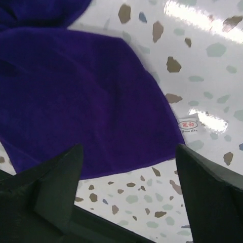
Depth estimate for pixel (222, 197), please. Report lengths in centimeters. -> 7.3 cm.
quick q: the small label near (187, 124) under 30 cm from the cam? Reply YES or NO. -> YES.
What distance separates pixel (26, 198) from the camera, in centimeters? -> 7.1 cm.
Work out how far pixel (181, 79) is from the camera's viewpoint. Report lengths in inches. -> 9.0 in.
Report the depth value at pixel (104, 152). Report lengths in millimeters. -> 289 mm.
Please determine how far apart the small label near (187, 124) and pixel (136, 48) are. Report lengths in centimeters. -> 11.1 cm.
